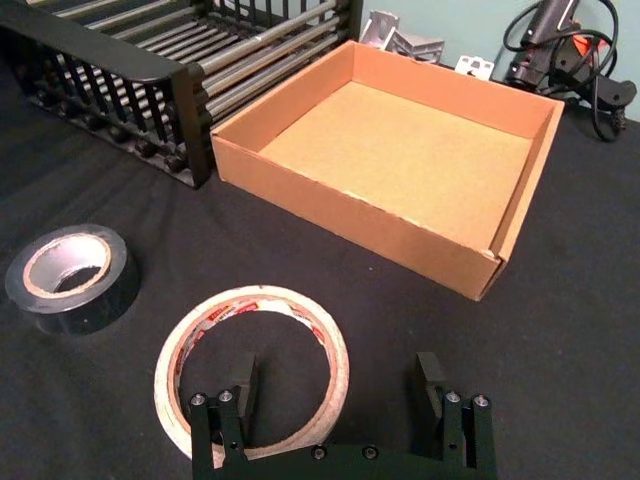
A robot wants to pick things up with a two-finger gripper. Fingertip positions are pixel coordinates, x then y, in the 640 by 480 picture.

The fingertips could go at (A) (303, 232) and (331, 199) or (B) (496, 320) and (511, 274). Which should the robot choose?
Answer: A

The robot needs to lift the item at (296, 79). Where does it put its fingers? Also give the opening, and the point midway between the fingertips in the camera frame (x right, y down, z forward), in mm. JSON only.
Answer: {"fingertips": [[502, 189], [541, 204]], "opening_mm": 28, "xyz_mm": [143, -35, 282]}

